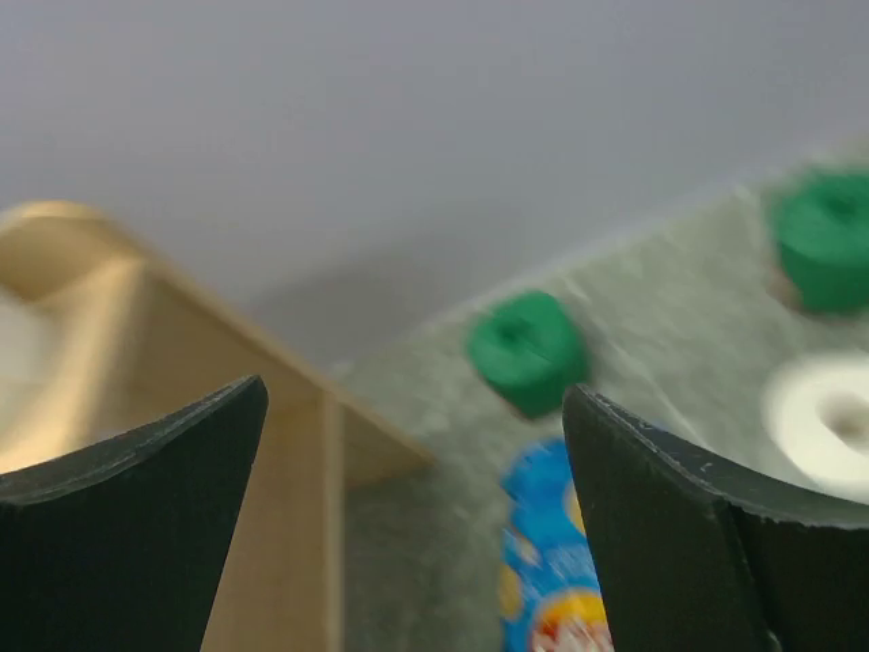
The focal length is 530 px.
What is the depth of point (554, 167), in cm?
59.8
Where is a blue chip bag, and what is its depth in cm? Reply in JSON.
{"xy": [550, 598], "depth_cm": 49.6}
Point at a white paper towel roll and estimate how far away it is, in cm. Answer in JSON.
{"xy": [816, 400], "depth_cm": 41.5}
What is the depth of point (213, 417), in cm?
11.6
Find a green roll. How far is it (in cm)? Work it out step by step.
Pixel: (526, 347)
Opposite edges: (493, 389), (567, 315)
Apparent span = √((567 - 493)² + (389 - 315)²) = 105 px
Real span ≈ 10.7 cm
Distance from the camera = focal length · real span / apparent span = 530 · 10.7 / 105 = 54.0 cm
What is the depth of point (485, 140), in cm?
55.5
